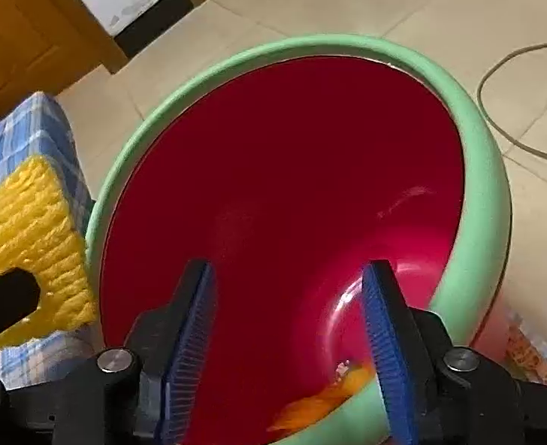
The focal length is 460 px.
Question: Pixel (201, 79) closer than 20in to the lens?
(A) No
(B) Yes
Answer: (B)

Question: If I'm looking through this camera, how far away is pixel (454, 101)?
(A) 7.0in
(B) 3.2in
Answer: (A)

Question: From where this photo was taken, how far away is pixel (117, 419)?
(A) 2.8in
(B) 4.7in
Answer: (A)

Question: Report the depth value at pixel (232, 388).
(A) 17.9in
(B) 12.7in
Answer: (B)

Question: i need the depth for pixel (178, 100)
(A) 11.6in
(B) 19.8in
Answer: (A)

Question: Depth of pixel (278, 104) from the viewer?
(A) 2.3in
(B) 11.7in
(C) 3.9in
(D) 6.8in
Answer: (B)

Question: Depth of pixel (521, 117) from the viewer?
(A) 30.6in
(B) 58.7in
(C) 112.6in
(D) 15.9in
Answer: (A)

